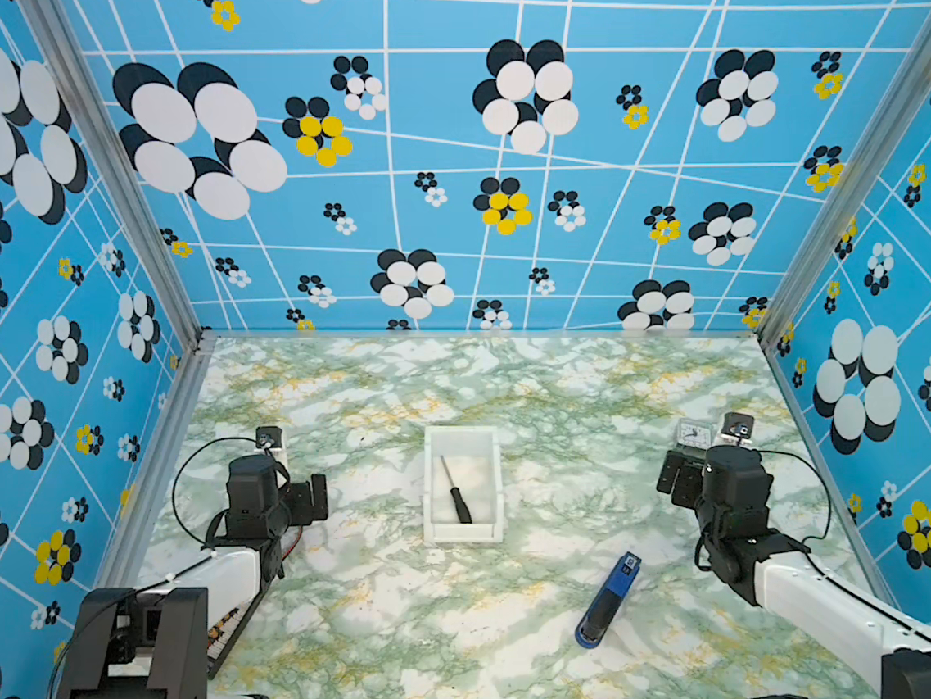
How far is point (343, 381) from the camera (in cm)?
114.6
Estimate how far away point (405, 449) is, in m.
1.05
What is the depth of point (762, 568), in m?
0.61
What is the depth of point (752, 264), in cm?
113.1
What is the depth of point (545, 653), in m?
0.84
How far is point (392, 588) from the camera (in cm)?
89.6
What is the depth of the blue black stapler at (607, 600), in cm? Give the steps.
Endpoints: (580, 647), (634, 553)
Actual size ≈ 15.4 cm
Apparent size = √((634 − 580)² + (647 − 553)²) = 108 px
Focal length ≈ 600 px
Distance = focal length × actual size ÷ apparent size = 600 × 15.4 ÷ 108 = 85.6 cm
